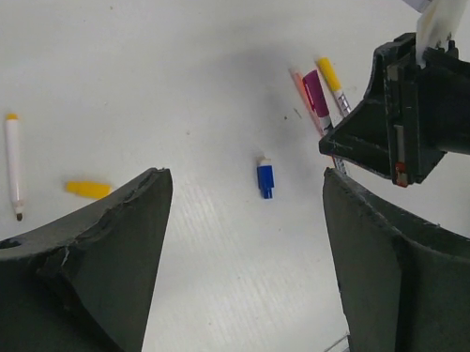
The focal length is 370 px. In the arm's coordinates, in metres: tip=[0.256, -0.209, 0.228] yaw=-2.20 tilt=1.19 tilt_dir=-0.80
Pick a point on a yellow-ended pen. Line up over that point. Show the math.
Yellow-ended pen: pixel (323, 63)
Spot straight below the gripper: (161, 209)
Error right in the picture ≈ 0.172 m
Error up in the picture ≈ 0.173 m
Picture right, in the arm's axes = (cos(yaw), sin(yaw)) = (cos(-2.20), sin(-2.20)) = (-0.589, -0.808)
Picture up, in the arm's axes = (-sin(yaw), cos(yaw)) = (0.808, -0.589)
Move = error right × picture right + error up × picture up = 0.172 × (-0.589, -0.808) + 0.173 × (0.808, -0.589) = (0.038, -0.241) m
Target = tip + move = (0.256, -0.209) + (0.038, -0.241) = (0.294, -0.450) m
Distance to move = √(0.038² + (-0.241)²) = 0.244 m
Lined up already (within 0.02 m)? 0.244 ≥ 0.02, so no
